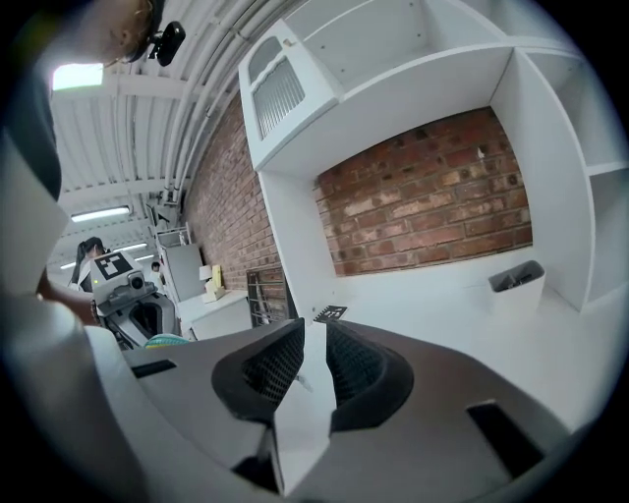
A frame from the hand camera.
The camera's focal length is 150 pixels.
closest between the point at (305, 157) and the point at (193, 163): The point at (305, 157).
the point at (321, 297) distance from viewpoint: 51.7 cm.
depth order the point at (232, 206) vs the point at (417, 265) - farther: The point at (232, 206).
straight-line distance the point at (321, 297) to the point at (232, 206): 113.1 cm.
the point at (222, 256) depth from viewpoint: 151.8 cm.
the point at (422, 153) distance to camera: 38.8 cm.
